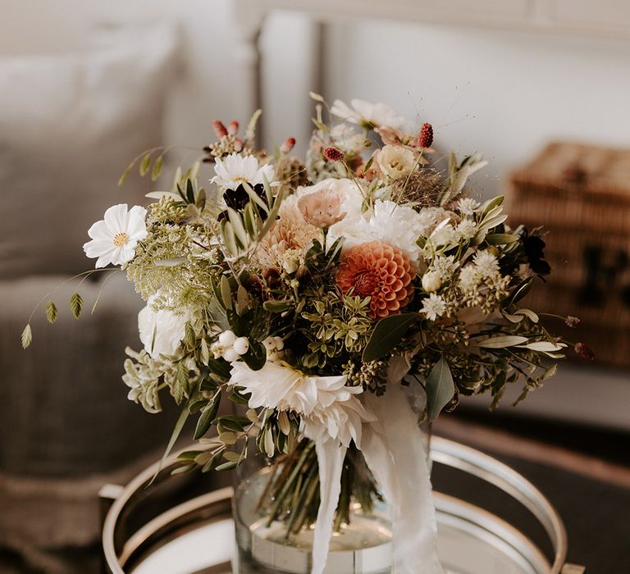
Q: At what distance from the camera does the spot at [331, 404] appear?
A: Around 102.1 cm.
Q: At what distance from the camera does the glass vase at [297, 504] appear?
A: Around 115.0 cm.
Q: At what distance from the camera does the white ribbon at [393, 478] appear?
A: Around 108.1 cm.
